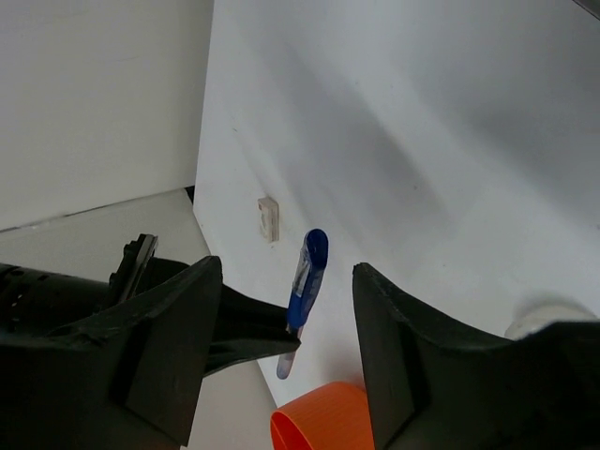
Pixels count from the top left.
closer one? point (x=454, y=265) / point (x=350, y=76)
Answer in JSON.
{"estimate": "point (x=454, y=265)"}
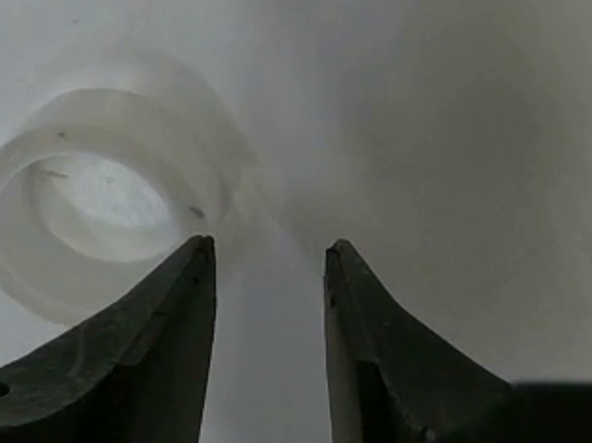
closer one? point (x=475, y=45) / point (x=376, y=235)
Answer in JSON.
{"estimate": "point (x=475, y=45)"}
